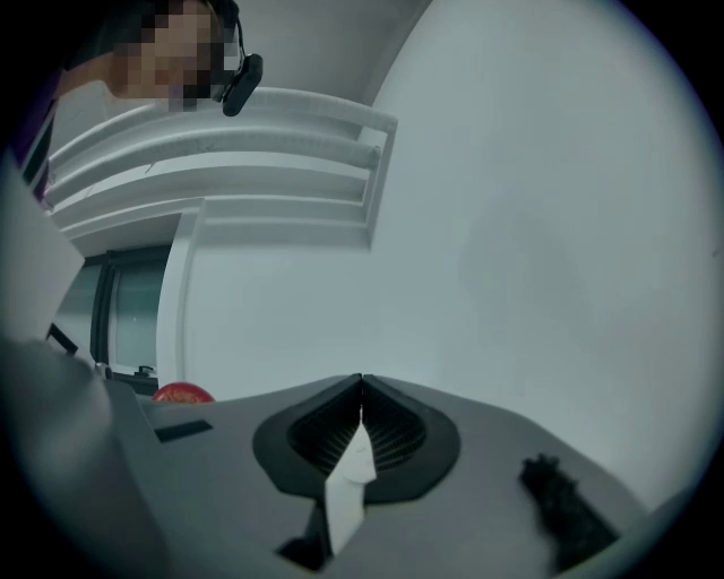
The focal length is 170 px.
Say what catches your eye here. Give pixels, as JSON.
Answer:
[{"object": "apple", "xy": [182, 392]}]

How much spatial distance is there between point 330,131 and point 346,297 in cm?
122.1

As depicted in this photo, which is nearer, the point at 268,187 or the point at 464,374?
the point at 464,374

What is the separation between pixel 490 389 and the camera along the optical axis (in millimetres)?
324

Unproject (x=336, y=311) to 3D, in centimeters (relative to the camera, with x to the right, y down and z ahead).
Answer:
(-12.7, 10.5, 79.9)

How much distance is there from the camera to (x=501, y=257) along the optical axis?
31.6 centimetres

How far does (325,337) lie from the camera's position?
0.742 m

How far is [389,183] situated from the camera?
0.743 meters

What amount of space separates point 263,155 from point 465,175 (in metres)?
1.012

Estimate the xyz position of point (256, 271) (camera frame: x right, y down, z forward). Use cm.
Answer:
(-49.6, -8.1, 71.4)

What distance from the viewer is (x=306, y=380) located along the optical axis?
65.8 cm

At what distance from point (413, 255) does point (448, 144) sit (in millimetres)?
395

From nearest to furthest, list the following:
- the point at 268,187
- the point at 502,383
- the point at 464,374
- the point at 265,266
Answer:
the point at 502,383 < the point at 464,374 < the point at 265,266 < the point at 268,187

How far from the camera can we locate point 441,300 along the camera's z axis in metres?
0.494

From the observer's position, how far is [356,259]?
36.60 inches

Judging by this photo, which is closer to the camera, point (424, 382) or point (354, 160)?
point (424, 382)

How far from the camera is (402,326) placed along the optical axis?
0.689 meters

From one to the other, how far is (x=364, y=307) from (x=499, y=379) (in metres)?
0.643
